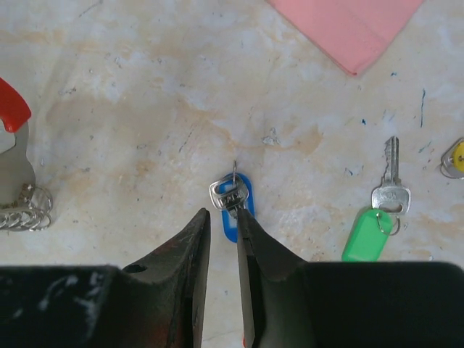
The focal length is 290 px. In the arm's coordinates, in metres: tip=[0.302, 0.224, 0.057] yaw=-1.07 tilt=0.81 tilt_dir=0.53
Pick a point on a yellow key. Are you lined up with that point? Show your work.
Yellow key: pixel (458, 154)
Spot straight below the gripper: (227, 202)
Offset right in the picture ≈ 0.151 m
Offset up in the picture ≈ 0.034 m
Picture right, in the arm's axes = (cos(yaw), sin(yaw)) = (cos(-1.07), sin(-1.07)) = (0.480, -0.877)
Picture up, in the arm's axes = (-sin(yaw), cos(yaw)) = (0.877, 0.480)
Move = offset right * picture right + offset up * picture up = 0.151 * (0.480, -0.877) + 0.034 * (0.877, 0.480) = (0.102, -0.116) m
New position = tip + move = (0.302, 0.224) + (0.102, -0.116) = (0.404, 0.108) m
Length of the move = sqrt(0.102^2 + (-0.116)^2) = 0.154 m
Lined up (within 0.02 m)? 0.154 >= 0.02, so no
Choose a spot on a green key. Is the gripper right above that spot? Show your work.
Green key: pixel (366, 242)
Spot straight below the gripper: (227, 202)
Offset right in the picture ≈ 0.094 m
Offset up in the picture ≈ -0.026 m
Picture right, in the arm's axes = (cos(yaw), sin(yaw)) = (cos(-1.07), sin(-1.07)) = (0.480, -0.877)
Picture up, in the arm's axes = (-sin(yaw), cos(yaw)) = (0.877, 0.480)
Move = offset right * picture right + offset up * picture up = 0.094 * (0.480, -0.877) + (-0.026) * (0.877, 0.480) = (0.022, -0.095) m
New position = tip + move = (0.302, 0.224) + (0.022, -0.095) = (0.324, 0.129) m
Length of the move = sqrt(0.022^2 + (-0.095)^2) = 0.098 m
Lined up (within 0.02 m)? 0.098 >= 0.02, so no
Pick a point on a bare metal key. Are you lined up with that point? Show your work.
Bare metal key: pixel (390, 197)
Spot straight below the gripper: (227, 202)
Offset right in the picture ≈ 0.109 m
Offset up in the picture ≈ 0.004 m
Picture right, in the arm's axes = (cos(yaw), sin(yaw)) = (cos(-1.07), sin(-1.07)) = (0.480, -0.877)
Picture up, in the arm's axes = (-sin(yaw), cos(yaw)) = (0.877, 0.480)
Move = offset right * picture right + offset up * picture up = 0.109 * (0.480, -0.877) + 0.004 * (0.877, 0.480) = (0.056, -0.094) m
New position = tip + move = (0.302, 0.224) + (0.056, -0.094) = (0.358, 0.130) m
Length of the move = sqrt(0.056^2 + (-0.094)^2) = 0.109 m
Lined up (within 0.02 m)? 0.109 >= 0.02, so no
